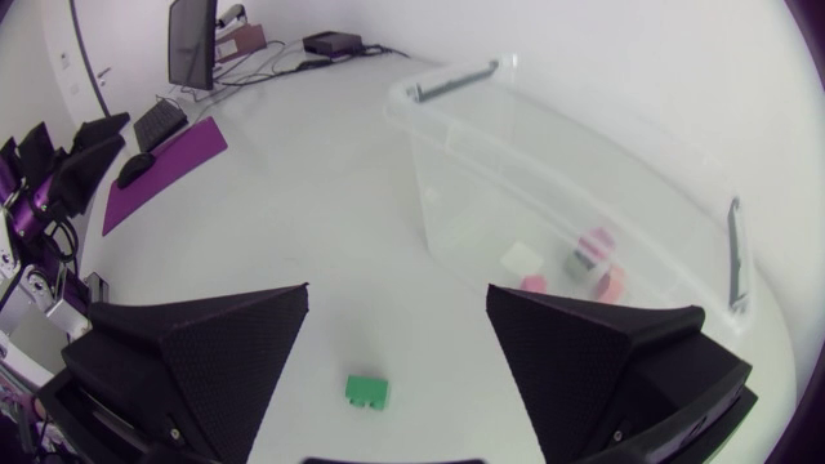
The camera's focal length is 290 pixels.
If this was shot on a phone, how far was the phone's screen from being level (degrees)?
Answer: 39
